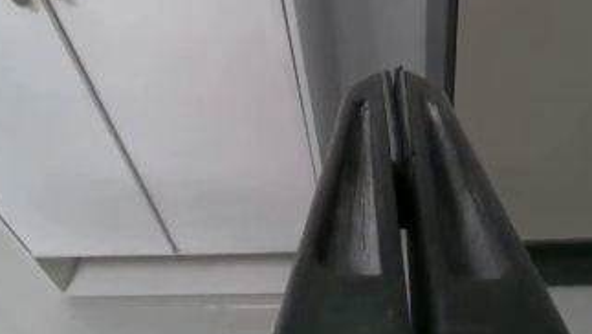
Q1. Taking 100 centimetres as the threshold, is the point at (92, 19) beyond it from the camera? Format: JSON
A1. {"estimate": false}

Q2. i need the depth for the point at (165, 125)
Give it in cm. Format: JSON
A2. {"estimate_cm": 82.4}

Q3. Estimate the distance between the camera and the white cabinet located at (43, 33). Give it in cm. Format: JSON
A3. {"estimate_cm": 72.1}

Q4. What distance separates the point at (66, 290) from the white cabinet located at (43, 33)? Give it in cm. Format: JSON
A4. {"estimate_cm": 66.9}

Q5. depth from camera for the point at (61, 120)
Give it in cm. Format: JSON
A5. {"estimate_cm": 83.3}

